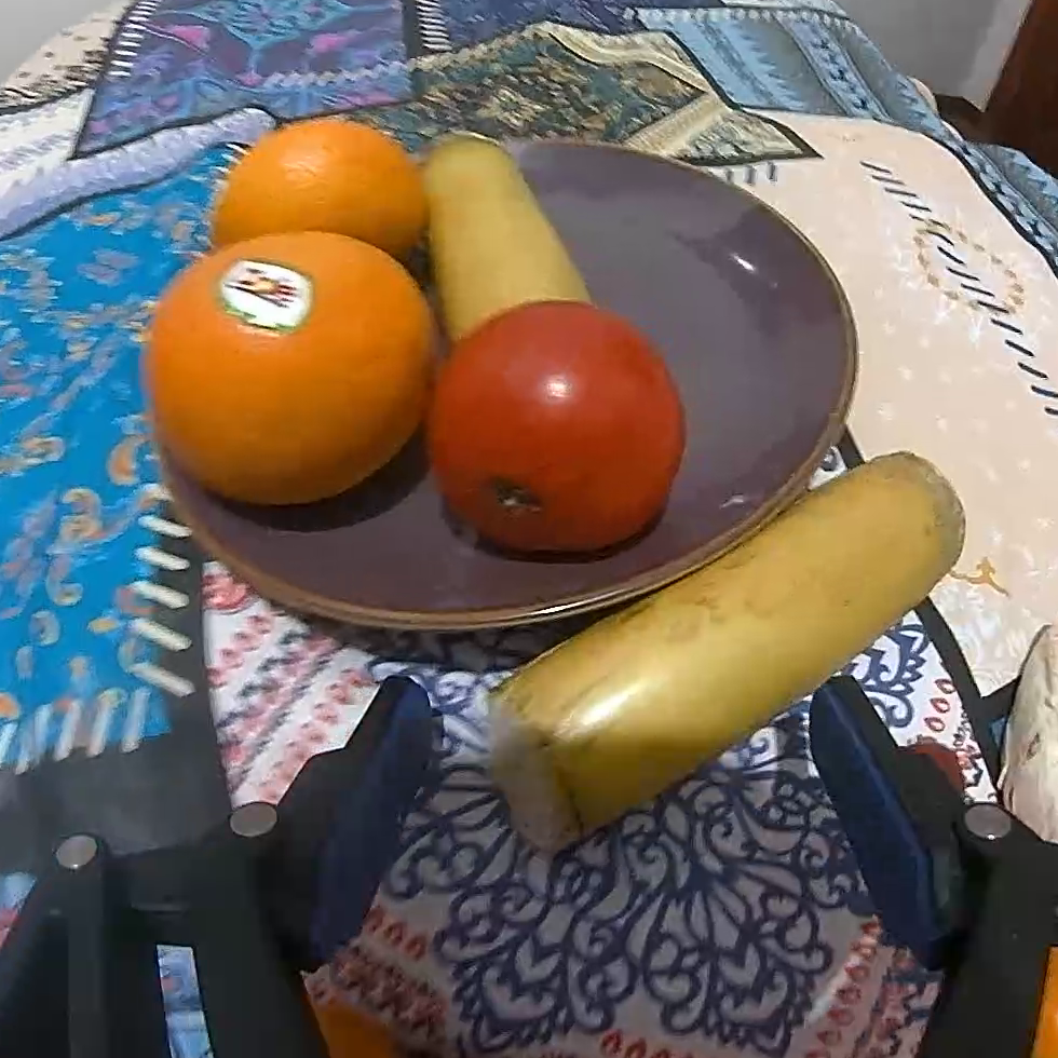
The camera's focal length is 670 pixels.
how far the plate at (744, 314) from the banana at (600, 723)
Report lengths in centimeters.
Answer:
12 centimeters or so.
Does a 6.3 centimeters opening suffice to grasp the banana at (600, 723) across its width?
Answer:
yep
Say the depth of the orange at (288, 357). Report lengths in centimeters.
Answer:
Its depth is about 10 centimeters.
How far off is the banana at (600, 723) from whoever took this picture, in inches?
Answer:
Somewhere near 4 inches.
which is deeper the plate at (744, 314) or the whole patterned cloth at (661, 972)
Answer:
Looks like the plate.
